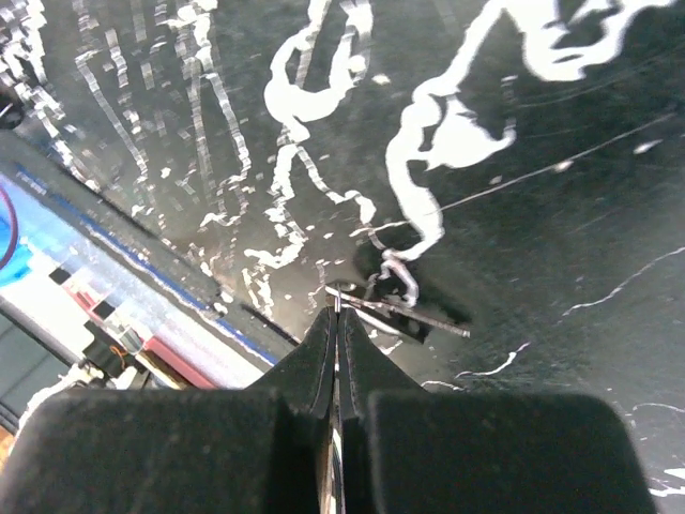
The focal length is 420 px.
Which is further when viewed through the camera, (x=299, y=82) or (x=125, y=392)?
(x=299, y=82)

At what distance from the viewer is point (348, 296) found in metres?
0.184

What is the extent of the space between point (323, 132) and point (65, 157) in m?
0.236

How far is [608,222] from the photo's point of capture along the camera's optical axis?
9.0 centimetres

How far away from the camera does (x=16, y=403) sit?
6.374 feet

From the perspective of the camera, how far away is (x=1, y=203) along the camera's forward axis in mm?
552

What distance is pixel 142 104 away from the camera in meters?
0.165

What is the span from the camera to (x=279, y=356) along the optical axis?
341mm

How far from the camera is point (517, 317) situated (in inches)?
5.13

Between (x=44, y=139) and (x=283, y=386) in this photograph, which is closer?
(x=283, y=386)

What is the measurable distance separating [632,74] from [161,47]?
12.9cm

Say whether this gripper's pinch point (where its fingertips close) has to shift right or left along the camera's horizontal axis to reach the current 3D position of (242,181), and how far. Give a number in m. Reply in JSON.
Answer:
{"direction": "left", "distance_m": 0.038}

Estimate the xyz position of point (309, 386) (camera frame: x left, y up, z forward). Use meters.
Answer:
(0.006, -0.023, 0.079)

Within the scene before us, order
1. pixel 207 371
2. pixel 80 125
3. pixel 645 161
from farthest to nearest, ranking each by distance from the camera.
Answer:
pixel 207 371 → pixel 80 125 → pixel 645 161

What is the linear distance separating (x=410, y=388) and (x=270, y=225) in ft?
0.380

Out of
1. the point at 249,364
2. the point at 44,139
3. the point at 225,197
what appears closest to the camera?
the point at 225,197

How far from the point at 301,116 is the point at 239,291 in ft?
0.558

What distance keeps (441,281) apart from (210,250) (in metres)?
0.152

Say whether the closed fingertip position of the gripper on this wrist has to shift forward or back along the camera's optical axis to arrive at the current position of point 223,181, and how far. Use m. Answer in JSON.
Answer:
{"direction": "forward", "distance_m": 0.025}

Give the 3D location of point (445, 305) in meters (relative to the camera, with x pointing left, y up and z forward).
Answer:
(-0.036, -0.016, 0.148)

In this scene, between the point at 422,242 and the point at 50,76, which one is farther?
the point at 50,76

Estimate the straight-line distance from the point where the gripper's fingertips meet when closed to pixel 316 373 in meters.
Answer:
0.063

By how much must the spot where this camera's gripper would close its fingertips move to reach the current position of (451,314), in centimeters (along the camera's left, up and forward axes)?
(-4.0, 0.1, 0.1)

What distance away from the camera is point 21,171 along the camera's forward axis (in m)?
0.380

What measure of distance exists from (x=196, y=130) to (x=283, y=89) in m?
0.056

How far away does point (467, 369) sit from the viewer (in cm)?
17.3

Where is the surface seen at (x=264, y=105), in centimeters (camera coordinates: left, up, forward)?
(2.3, 4.7, 12.5)
